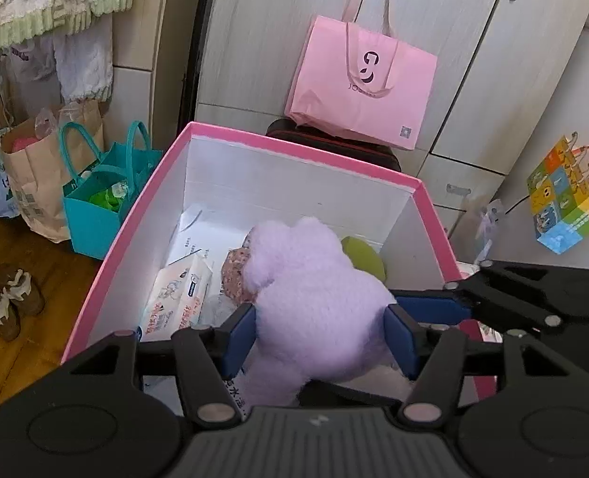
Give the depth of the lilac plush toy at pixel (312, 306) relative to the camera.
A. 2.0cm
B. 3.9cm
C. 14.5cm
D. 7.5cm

C. 14.5cm

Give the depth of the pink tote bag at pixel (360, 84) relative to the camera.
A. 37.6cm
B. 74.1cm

B. 74.1cm

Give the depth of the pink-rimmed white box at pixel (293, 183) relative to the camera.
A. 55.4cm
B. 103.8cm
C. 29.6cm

C. 29.6cm

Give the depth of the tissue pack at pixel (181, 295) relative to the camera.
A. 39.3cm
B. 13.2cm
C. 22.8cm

C. 22.8cm

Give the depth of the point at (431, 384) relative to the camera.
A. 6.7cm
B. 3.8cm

A. 6.7cm

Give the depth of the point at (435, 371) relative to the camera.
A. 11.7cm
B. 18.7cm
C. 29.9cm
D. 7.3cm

D. 7.3cm

